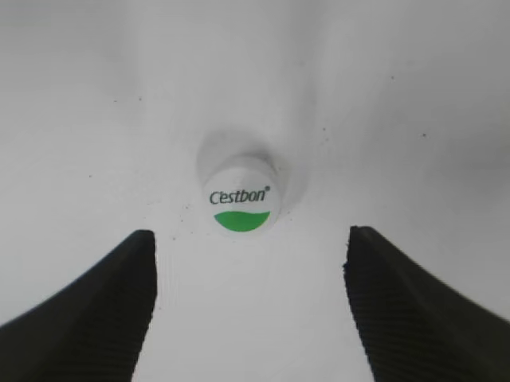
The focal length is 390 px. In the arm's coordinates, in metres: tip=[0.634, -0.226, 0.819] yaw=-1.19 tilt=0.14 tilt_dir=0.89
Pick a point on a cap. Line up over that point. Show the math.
Cap: pixel (240, 201)
Where the gripper would land: (255, 236)
Error right in the image ≈ -0.006 m
Error up in the image ≈ 0.013 m
Image right, in the arm's axes = (cos(yaw), sin(yaw)) = (cos(-1.19), sin(-1.19)) = (0.372, -0.928)
Image up, in the arm's axes = (-sin(yaw), cos(yaw)) = (0.928, 0.372)
Move = error right × image right + error up × image up = -0.006 × (0.372, -0.928) + 0.013 × (0.928, 0.372) = (0.010, 0.010) m
Target = tip + move = (0.634, -0.226) + (0.010, 0.010) = (0.644, -0.216) m
Distance to move = √(0.010² + 0.010²) = 0.014 m
Lined up before moving (within 0.02 m)? 0.014 < 0.02, so yes
